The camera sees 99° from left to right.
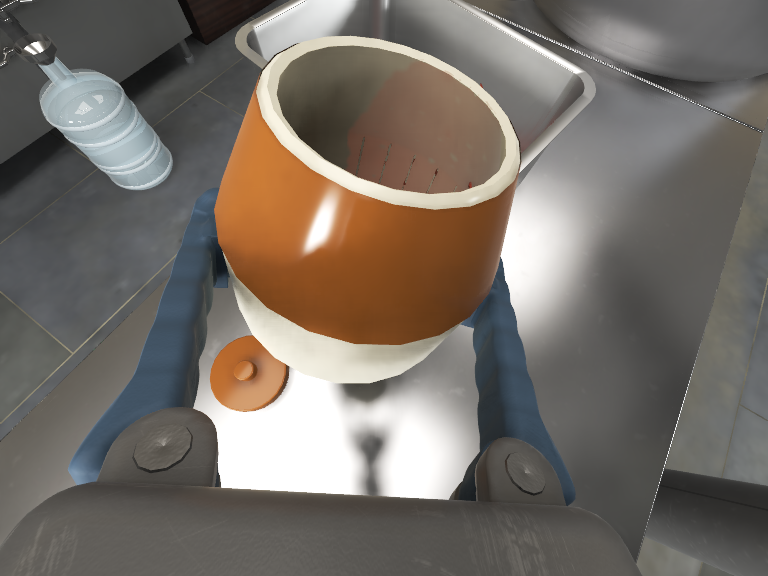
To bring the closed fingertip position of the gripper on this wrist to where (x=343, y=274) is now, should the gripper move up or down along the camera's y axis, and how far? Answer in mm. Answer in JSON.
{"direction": "down", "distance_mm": 19}

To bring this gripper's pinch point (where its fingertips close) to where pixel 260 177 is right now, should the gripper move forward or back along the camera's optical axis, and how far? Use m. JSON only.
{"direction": "back", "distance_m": 0.087}

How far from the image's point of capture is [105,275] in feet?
4.355

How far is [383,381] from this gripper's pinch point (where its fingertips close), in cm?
25.8

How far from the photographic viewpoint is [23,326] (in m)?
1.240

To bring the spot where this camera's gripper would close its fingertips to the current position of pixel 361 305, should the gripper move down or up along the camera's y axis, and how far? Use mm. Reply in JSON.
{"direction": "down", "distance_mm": 28}

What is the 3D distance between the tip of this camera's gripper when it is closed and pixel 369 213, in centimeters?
9.6

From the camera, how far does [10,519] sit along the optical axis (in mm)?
331

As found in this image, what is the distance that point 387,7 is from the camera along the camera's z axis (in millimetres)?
488

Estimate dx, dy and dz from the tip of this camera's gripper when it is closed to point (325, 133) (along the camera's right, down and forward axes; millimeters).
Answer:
(-14, -51, -16)

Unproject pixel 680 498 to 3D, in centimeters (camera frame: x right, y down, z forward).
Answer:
(55.5, 39.4, 61.6)

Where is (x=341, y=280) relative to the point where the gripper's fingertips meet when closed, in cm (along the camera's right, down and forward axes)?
(0.2, 2.1, -8.3)

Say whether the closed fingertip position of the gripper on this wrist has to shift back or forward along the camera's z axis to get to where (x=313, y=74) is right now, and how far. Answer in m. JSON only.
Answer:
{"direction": "back", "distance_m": 0.058}

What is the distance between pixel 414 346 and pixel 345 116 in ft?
0.352

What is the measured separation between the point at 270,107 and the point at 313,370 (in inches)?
3.85

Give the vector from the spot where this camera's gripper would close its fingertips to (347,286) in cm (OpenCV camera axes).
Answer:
(0.4, 2.3, -8.2)

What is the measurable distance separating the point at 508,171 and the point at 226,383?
0.376m

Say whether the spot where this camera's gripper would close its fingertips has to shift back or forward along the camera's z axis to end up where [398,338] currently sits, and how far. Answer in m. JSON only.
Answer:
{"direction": "back", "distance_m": 0.067}

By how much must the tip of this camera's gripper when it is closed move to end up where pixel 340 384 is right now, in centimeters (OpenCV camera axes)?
(-3.8, 13.8, 21.6)

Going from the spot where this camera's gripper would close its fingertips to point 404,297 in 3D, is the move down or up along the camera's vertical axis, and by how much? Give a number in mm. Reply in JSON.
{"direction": "down", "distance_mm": 26}
